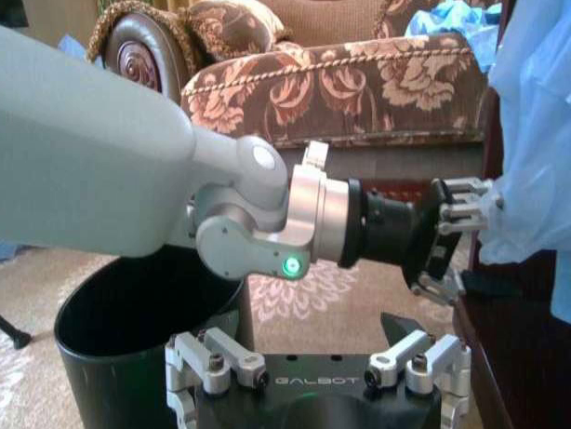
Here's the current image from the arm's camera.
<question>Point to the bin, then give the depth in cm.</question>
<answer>(x=130, y=336), 44.4 cm</answer>
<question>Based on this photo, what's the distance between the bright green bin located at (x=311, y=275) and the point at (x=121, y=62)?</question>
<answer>not visible</answer>
